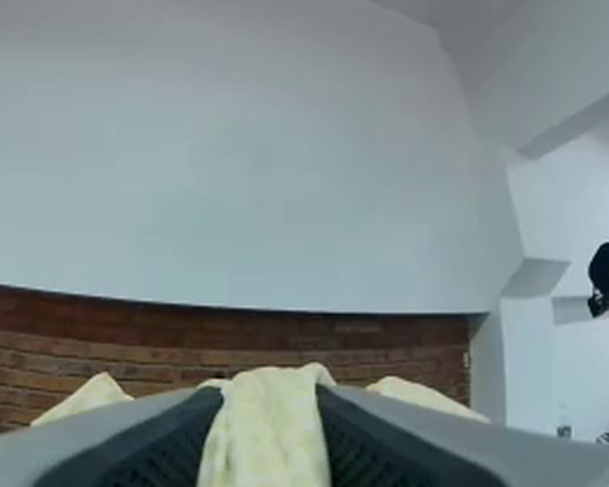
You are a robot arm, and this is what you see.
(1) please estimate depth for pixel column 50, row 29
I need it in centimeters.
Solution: approximately 102.0 cm
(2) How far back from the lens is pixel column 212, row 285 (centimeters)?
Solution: approximately 107.9 cm
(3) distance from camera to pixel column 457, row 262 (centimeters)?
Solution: approximately 149.0 cm
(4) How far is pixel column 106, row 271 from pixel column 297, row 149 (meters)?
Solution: approximately 0.798 m
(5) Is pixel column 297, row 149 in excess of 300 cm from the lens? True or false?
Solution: false
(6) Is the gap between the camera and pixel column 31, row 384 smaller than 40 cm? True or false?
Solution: false
